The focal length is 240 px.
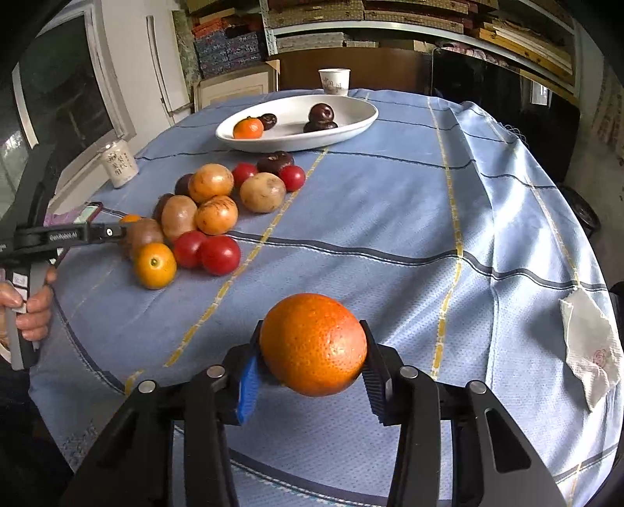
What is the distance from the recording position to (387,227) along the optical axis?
190 millimetres

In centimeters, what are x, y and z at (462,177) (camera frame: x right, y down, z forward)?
(17.0, -10.1, 22.4)

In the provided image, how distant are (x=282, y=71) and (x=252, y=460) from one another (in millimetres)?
1586

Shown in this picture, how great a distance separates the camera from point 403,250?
17.2cm

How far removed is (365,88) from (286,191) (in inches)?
49.58

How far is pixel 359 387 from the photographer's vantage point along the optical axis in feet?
0.373

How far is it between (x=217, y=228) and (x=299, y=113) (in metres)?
0.335

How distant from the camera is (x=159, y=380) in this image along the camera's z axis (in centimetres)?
11.2

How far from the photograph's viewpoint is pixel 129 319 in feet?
0.485

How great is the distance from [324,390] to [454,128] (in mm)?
441

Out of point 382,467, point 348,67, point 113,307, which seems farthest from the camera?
point 348,67

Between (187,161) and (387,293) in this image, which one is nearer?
(387,293)

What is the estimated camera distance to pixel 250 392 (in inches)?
3.00

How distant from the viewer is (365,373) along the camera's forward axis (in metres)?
0.093

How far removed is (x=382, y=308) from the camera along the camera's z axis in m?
0.140

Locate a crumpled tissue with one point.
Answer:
(590,344)

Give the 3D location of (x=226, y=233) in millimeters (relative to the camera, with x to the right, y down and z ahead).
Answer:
(-78, -29, 206)

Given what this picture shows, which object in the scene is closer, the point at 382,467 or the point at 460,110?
the point at 382,467
